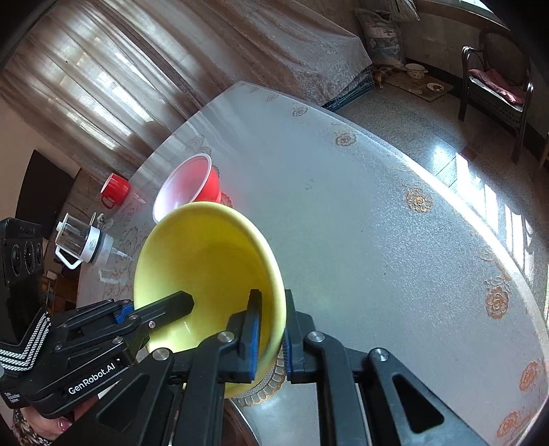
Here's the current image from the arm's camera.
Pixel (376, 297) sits 5.7 inches from the camera.
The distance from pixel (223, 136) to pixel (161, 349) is 15.9 inches.
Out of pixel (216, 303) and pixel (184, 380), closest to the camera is pixel (184, 380).
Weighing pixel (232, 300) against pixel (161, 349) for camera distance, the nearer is pixel (161, 349).
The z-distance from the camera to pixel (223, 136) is 15.0 inches.
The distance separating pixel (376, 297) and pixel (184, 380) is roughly 5.6 inches.
